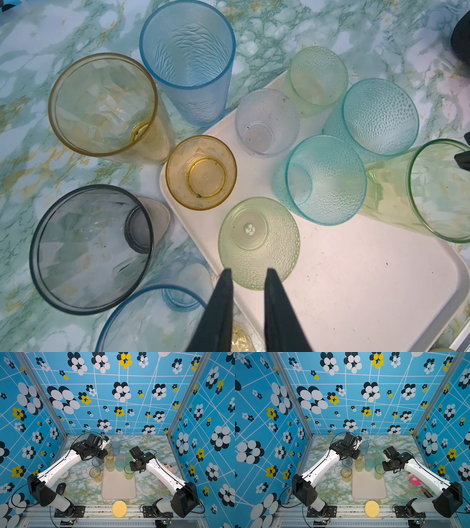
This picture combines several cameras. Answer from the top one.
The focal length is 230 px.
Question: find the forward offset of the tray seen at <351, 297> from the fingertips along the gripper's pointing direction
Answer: The tray seen at <351, 297>: 0.129 m.

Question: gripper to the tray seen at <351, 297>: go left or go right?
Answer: My answer: right.

